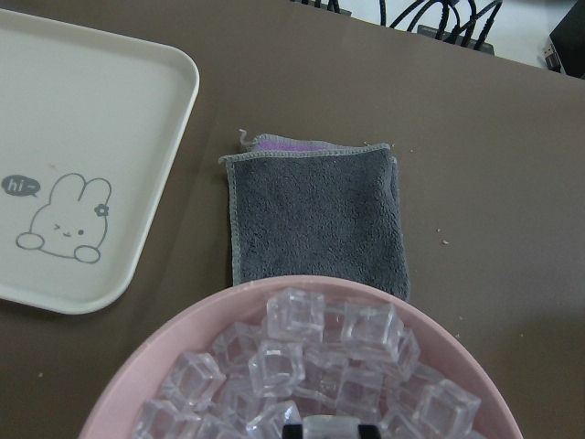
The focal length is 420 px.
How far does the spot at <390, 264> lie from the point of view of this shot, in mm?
295 millimetres
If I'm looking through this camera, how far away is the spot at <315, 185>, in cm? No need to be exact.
32 centimetres
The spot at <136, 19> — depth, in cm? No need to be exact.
37 centimetres
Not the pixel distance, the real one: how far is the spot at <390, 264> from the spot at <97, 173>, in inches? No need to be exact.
9 inches
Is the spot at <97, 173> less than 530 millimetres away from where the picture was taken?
yes
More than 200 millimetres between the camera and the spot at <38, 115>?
yes
